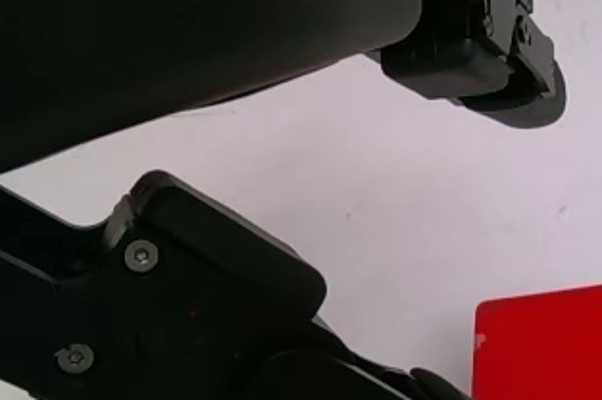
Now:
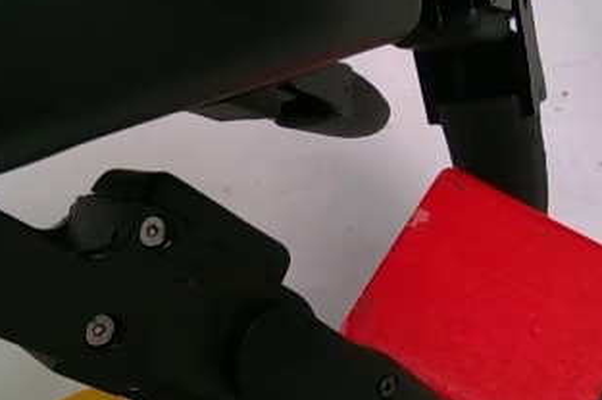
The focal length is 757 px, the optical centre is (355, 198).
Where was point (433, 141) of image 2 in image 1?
out of view
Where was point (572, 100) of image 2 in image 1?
out of view
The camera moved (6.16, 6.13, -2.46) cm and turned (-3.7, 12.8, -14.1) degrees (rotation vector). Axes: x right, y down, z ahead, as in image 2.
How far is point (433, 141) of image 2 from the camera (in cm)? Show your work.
Match in image 1: out of view, so can't triangulate
Depth by eye ~ 26.6 cm
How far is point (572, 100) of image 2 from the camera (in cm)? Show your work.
Match in image 1: out of view, so can't triangulate
Depth by eye ~ 27.3 cm
